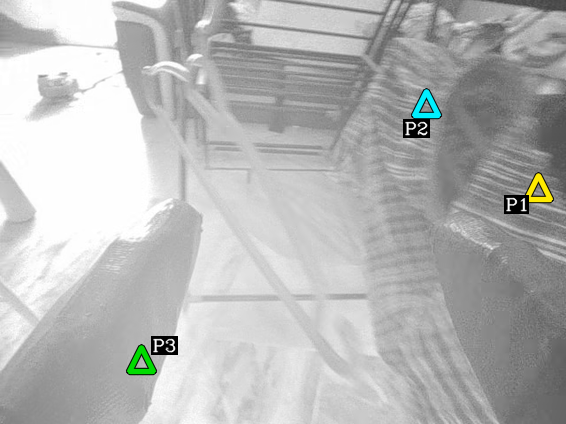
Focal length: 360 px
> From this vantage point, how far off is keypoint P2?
33.8 cm
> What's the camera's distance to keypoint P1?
24.9 cm
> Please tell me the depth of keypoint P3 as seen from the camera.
6.8 cm
